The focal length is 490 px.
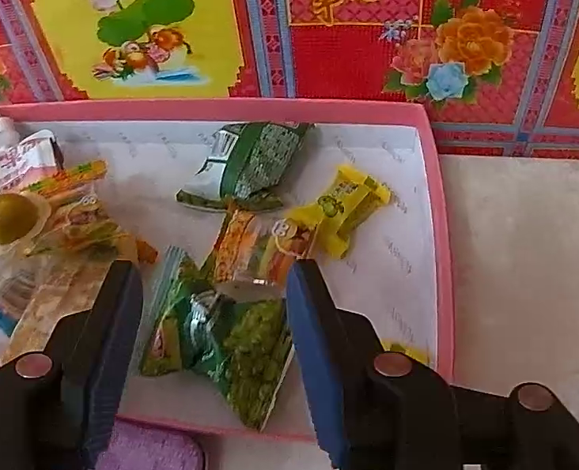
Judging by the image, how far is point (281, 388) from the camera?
0.203 meters

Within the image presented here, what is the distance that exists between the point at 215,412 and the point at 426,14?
204mm

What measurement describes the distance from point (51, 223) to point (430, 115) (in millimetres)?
207

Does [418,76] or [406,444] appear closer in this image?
[406,444]

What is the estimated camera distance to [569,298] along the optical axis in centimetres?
21.4

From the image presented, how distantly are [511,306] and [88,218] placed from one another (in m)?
0.203

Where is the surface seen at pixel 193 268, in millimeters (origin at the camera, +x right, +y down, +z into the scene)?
(-40, 15, 204)

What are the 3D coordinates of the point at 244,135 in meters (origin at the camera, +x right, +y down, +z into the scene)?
(-0.023, -0.051, 0.244)

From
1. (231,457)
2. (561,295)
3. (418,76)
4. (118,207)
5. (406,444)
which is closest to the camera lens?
(406,444)

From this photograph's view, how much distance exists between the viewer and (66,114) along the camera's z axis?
279mm

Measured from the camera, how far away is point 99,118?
0.280 meters

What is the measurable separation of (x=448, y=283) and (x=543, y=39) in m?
0.132

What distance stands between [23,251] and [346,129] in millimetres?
181

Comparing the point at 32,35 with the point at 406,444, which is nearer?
the point at 406,444

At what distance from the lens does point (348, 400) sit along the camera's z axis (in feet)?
0.261

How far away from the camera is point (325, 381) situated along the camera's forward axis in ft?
0.280

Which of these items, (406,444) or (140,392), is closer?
(406,444)

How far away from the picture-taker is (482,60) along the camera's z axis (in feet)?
0.741

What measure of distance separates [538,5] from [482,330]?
155 mm

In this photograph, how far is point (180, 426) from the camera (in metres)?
0.172

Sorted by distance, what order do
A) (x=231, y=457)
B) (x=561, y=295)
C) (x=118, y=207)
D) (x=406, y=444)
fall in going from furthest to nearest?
1. (x=118, y=207)
2. (x=561, y=295)
3. (x=231, y=457)
4. (x=406, y=444)

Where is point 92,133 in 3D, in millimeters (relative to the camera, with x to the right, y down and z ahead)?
(-127, -64, 290)

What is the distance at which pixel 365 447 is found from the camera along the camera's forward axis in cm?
7.2
